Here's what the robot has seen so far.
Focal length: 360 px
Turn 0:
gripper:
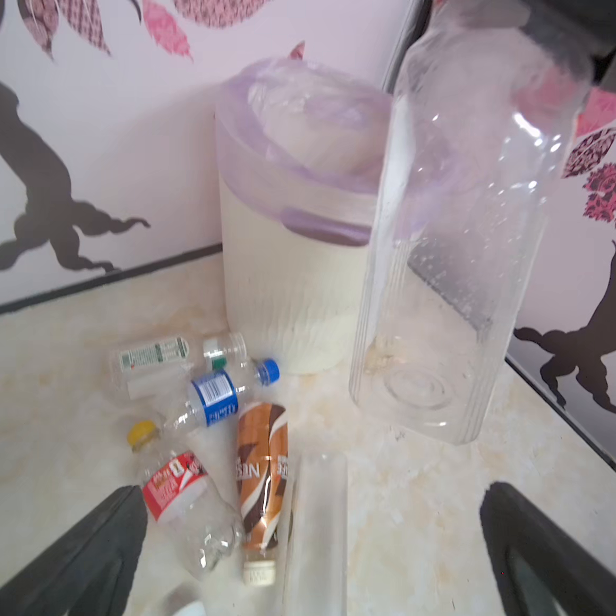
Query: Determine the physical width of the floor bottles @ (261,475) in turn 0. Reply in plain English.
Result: Around 4.8cm across.
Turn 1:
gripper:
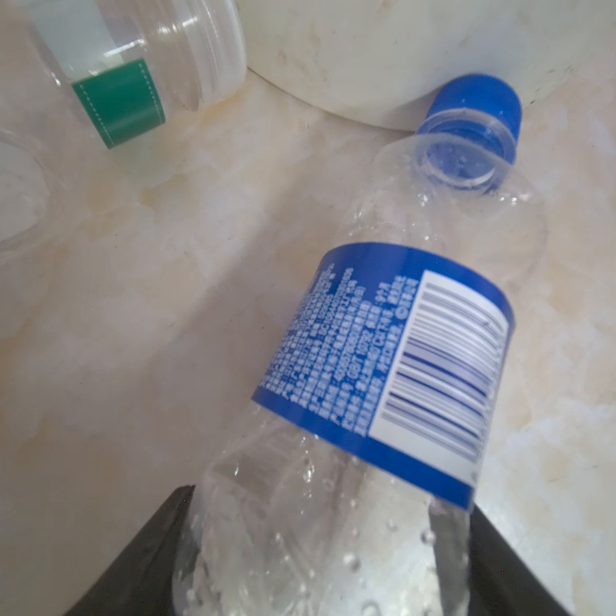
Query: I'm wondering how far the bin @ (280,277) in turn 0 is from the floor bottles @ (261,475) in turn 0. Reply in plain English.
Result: Somewhere around 19.6cm.
